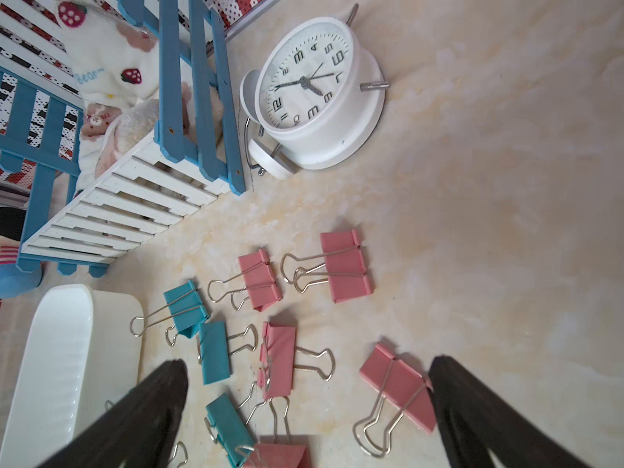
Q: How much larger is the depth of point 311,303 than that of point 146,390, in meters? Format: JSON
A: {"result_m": 0.152}
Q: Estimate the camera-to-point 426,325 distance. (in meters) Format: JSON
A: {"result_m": 0.186}
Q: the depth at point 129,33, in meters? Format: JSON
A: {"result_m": 0.339}
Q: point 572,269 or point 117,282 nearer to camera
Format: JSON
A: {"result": "point 572,269"}
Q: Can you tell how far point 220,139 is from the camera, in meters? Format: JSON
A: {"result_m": 0.308}
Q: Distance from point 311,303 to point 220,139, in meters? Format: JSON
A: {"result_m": 0.210}
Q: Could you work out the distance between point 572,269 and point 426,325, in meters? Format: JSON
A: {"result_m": 0.087}
